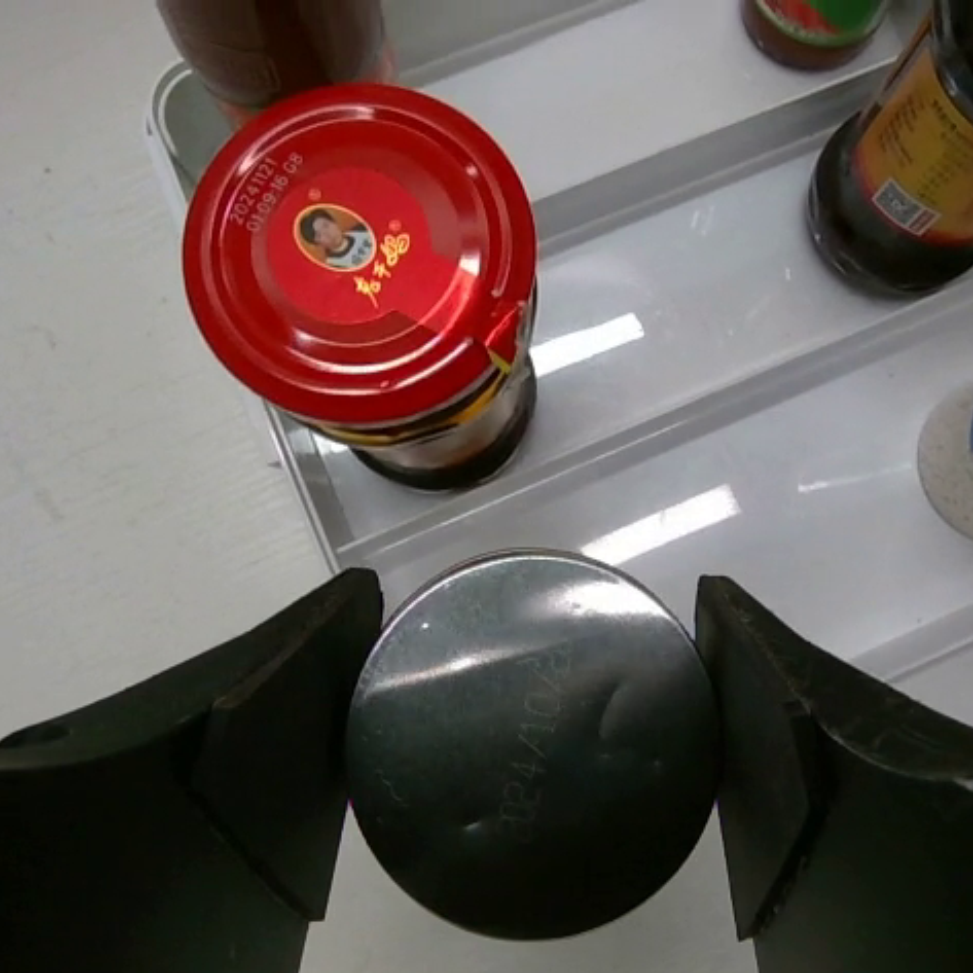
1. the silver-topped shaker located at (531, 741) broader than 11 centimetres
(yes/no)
No
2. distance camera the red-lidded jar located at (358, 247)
14.9 centimetres
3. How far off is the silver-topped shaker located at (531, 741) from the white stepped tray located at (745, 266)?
22.6 centimetres
